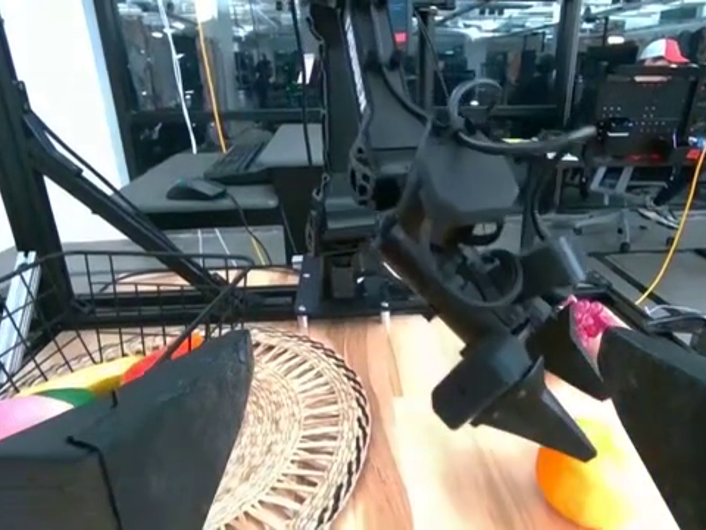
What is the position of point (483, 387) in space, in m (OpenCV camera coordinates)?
(0.082, 0.077, 0.292)

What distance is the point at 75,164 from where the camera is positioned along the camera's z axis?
1.888 ft

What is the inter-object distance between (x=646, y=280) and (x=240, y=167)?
2.503 metres

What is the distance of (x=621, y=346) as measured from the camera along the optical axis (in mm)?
94

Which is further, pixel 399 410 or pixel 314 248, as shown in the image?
pixel 314 248

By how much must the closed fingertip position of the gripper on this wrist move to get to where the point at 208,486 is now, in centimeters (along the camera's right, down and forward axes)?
(-4.5, 2.2, -2.0)

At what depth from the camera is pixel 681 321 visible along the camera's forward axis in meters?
0.529

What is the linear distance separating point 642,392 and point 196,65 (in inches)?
149.60

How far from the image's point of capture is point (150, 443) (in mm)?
70

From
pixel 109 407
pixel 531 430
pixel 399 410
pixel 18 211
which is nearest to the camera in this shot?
pixel 109 407

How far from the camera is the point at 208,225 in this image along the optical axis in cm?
95.8

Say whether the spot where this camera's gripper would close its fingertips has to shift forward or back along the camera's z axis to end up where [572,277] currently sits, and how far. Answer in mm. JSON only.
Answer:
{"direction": "forward", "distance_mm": 203}

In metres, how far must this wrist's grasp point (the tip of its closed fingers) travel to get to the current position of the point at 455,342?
0.475

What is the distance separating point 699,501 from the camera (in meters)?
0.074

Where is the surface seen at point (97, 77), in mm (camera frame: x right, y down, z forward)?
(-1710, -1262, 3316)

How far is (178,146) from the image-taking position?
3569mm

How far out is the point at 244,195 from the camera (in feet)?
3.287

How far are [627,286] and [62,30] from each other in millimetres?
3702

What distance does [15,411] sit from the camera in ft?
0.966

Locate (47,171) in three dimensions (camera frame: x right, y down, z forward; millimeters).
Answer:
(-342, -105, 559)

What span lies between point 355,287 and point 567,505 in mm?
374

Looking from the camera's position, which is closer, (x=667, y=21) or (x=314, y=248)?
(x=314, y=248)

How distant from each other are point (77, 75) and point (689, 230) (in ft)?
14.245

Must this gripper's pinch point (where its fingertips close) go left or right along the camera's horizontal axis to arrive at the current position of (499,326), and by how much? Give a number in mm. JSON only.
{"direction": "right", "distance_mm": 77}

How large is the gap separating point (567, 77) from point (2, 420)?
12.722 feet

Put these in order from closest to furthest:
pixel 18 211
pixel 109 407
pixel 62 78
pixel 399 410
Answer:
pixel 109 407 < pixel 399 410 < pixel 18 211 < pixel 62 78

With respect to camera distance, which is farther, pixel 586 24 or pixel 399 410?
pixel 586 24
